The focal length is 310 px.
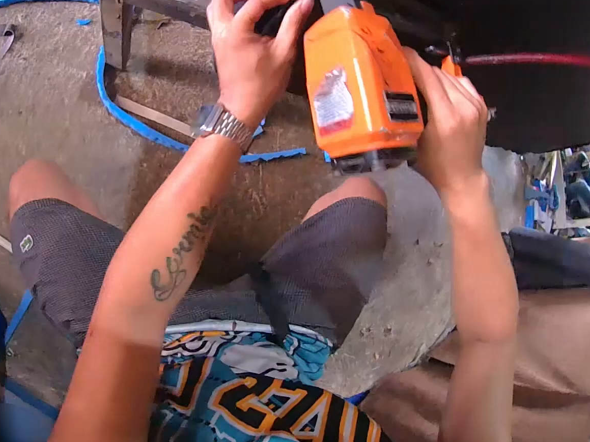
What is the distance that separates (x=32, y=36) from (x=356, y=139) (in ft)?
2.86

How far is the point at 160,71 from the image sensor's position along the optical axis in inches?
26.49

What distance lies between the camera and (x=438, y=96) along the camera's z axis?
19.5 cm

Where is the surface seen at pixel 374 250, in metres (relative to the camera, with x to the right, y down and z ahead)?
(0.139, 0.053, 0.533)

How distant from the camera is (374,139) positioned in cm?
16.6

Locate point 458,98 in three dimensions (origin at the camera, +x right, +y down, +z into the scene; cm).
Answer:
(12.9, -8.9, 20.3)

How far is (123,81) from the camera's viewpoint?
0.62 metres

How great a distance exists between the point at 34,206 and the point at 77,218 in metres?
0.07

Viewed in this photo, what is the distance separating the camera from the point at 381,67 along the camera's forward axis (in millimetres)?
161

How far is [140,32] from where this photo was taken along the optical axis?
0.64m

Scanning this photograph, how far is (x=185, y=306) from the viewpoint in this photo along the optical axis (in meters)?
0.42

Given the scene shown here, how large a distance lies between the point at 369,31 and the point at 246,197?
0.66 m

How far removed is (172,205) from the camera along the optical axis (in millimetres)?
254

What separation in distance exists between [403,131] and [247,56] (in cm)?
14.1

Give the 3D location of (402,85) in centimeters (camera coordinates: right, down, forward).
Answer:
(6.7, -8.0, 16.9)

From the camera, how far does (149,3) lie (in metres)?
0.36

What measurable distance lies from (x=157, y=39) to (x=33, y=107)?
375 millimetres
